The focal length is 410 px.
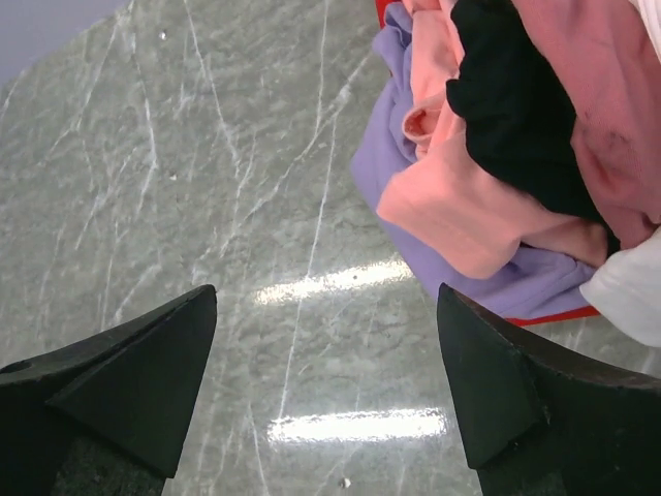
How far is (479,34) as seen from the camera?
17.7cm

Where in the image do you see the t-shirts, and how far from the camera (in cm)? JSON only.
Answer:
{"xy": [496, 207], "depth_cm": 20.6}

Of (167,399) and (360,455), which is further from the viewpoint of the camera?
(360,455)

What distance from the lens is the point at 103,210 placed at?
0.54 meters

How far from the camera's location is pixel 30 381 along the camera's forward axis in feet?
0.21

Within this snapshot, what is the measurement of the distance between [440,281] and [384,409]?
15.5 centimetres

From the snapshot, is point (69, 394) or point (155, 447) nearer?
point (69, 394)

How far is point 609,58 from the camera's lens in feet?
0.49

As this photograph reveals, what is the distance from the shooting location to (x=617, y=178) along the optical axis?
6.34 inches

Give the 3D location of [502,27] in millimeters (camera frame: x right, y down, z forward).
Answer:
(68, -91, 167)

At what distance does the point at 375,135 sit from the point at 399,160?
35 mm

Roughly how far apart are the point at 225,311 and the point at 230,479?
169 millimetres

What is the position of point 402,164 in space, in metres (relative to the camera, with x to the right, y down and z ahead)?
(0.043, -0.055, 0.273)

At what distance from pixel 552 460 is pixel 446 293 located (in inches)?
2.74

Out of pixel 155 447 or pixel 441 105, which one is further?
pixel 441 105

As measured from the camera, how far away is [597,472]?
60 millimetres

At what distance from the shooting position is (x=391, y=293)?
0.36m

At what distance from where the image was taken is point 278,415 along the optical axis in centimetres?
39.2
